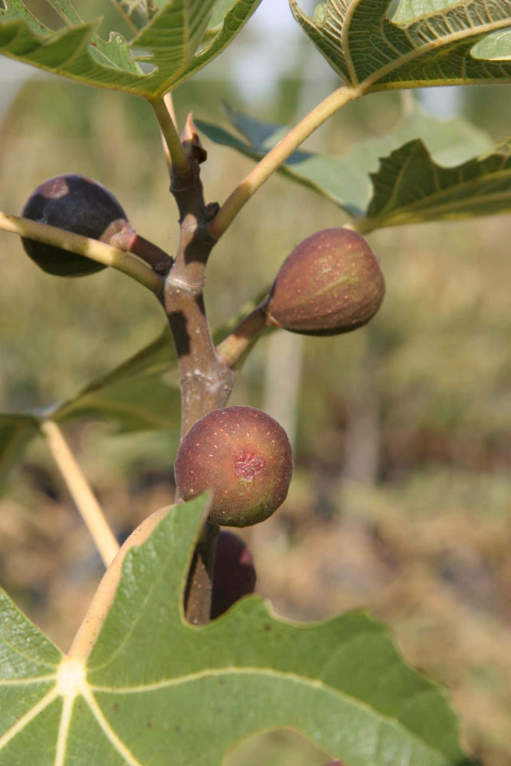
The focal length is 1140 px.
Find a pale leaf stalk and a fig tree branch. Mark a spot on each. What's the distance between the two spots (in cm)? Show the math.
Pale leaf stalk: at (281, 154), depth ≈ 34.9 cm
Fig tree branch: at (195, 347), depth ≈ 35.6 cm
Offset in the image plane ≈ 6.5 cm
Depth offset = 35.6 − 34.9 = 0.7 cm
Straight-line distance = √(offset in the image plane² + depth offset²) = √(6.5² + 0.7²) = 6.5 cm
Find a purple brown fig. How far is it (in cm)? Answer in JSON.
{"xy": [235, 465], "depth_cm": 31.9}
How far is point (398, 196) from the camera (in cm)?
44.1
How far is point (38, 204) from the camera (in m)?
0.383
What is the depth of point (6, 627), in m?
0.316
